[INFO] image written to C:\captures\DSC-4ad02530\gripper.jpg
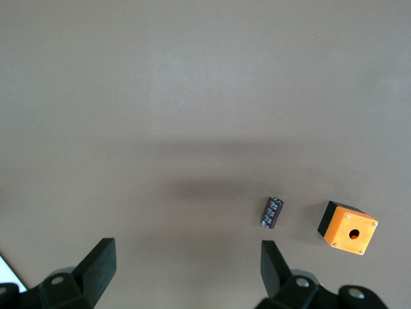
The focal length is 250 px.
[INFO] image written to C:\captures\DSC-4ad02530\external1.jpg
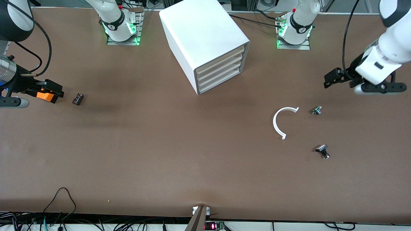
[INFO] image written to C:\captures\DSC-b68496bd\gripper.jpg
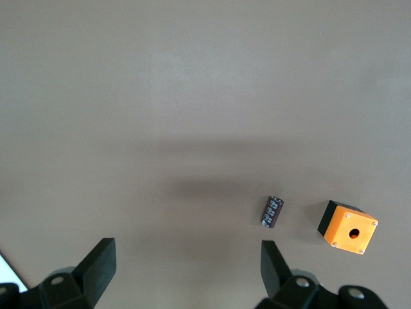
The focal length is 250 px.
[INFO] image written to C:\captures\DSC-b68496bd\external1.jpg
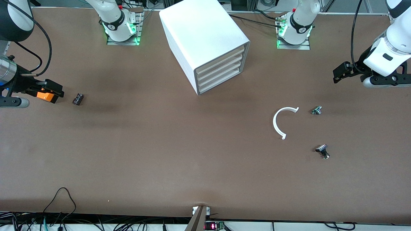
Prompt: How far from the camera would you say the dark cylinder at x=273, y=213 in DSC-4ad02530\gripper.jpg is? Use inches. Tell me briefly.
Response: Looks like 20.3 in.

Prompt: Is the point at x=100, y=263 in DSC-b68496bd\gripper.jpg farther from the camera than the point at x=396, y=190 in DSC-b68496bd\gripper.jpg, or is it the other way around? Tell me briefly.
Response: The point at x=396, y=190 in DSC-b68496bd\gripper.jpg, I'd say.

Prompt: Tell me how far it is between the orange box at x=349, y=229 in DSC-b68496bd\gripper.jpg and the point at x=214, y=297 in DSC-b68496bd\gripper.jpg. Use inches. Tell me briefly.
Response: Looks like 13.5 in.

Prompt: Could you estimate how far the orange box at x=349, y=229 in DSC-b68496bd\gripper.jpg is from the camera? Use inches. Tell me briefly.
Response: About 19.3 in from the camera.

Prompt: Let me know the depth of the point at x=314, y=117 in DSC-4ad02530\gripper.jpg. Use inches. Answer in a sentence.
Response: I'd estimate 19.9 in.

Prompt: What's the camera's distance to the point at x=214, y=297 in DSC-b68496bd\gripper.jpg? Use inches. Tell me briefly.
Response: Estimated at 23.2 in.

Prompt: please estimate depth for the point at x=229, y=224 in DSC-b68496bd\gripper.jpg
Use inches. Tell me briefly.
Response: Estimated at 21.7 in.

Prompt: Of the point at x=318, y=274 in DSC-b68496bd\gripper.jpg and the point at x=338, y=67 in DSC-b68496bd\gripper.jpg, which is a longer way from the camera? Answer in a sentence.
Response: The point at x=318, y=274 in DSC-b68496bd\gripper.jpg is further.

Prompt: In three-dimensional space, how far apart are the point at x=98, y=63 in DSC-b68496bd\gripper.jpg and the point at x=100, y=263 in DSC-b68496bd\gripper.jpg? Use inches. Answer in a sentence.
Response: My estimate is 17.8 in.

